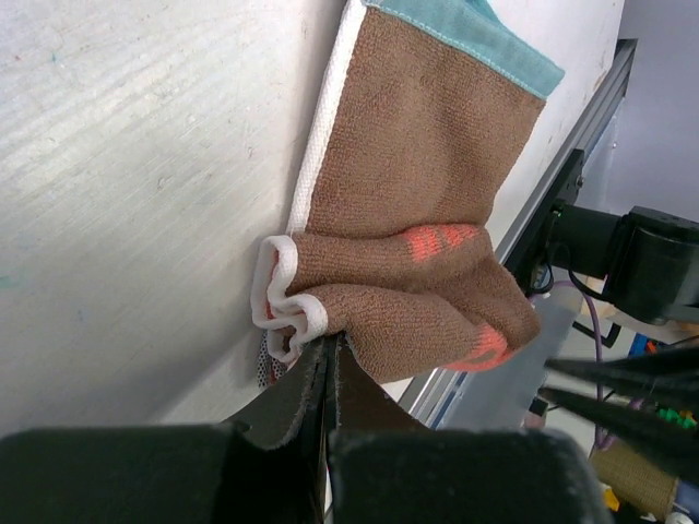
1. Does the surface at (x=270, y=200) appear closer to the camera than the rust-brown towel located at (x=426, y=186) in this picture? Write 1 for yes and 0 for no.
1
2. Does the surface at (x=464, y=97) appear closer to the camera than the surface at (x=47, y=301) in this picture? Write 1 for yes and 0 for no.
0
3. Does the surface at (x=255, y=241) appear closer to the camera than the surface at (x=537, y=371) in this picture? Write 1 for yes and 0 for no.
1
4. Does the surface at (x=403, y=388) appear closer to the camera than the surface at (x=534, y=299) in this picture? Write 1 for yes and 0 for no.
1
5. Roughly how far is the surface at (x=270, y=200) from the rust-brown towel located at (x=426, y=186) in the actual scene? Use inches. Just the number.
3
6. Estimate the distance that separates the surface at (x=537, y=371) and the surface at (x=47, y=301). Use inches. Just the number.
29
7. How far is the surface at (x=534, y=299) from the surface at (x=403, y=388)? Use inches. Just the number.
11
